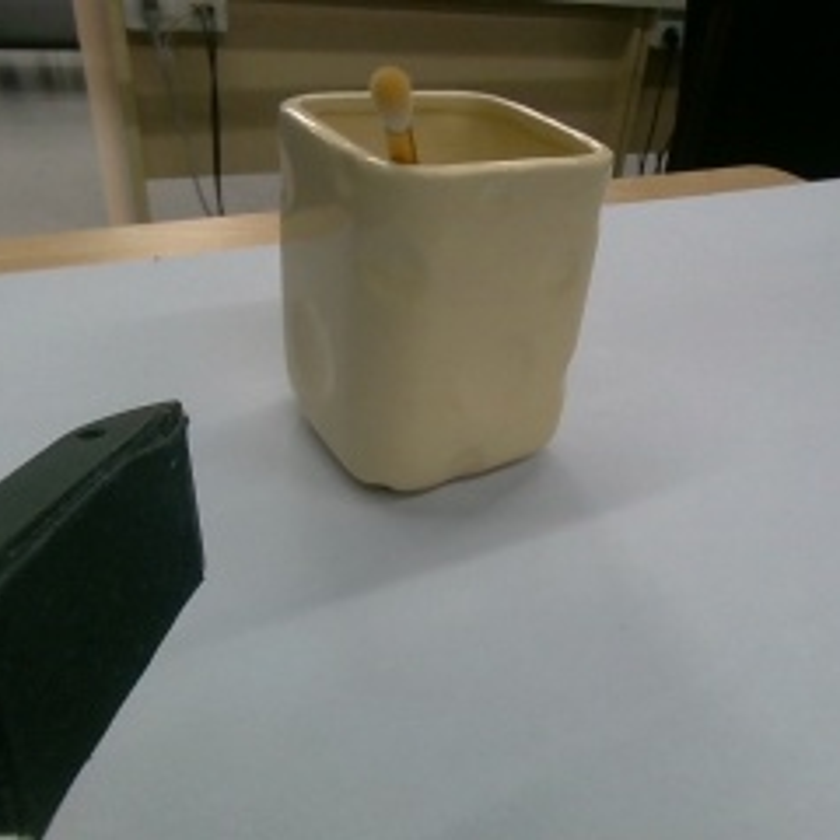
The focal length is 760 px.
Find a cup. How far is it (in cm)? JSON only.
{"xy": [439, 250], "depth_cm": 20.1}
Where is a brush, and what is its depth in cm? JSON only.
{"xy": [386, 82], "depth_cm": 17.2}
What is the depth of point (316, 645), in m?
0.205
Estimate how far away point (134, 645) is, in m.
0.079
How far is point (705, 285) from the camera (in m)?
0.438
